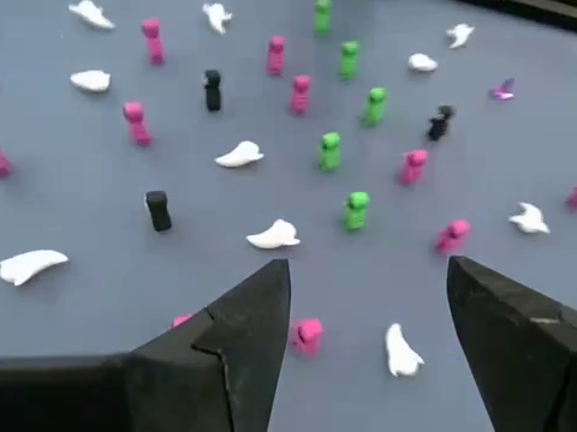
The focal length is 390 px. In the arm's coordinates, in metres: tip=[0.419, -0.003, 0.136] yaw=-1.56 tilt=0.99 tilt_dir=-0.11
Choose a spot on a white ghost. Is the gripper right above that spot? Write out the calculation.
White ghost: at (405, 360)
Where the gripper would land: (304, 388)
Error right in the image: about 0.058 m
Error up in the image: about 0.015 m
Image right, in the arm's axes = (cos(yaw), sin(yaw)) = (cos(-1.56), sin(-1.56)) = (0.011, -1.000)
Image up, in the arm's axes = (-sin(yaw), cos(yaw)) = (1.000, 0.011)
Move = error right * image right + error up * image up = 0.058 * (0.011, -1.000) + 0.015 * (1.000, 0.011) = (0.016, -0.058) m
Target = tip + move = (0.419, -0.003) + (0.016, -0.058) = (0.435, -0.061) m
Distance to move = sqrt(0.016^2 + (-0.058)^2) = 0.060 m
Lined up (within 0.02 m)? 0.060 >= 0.02, so no
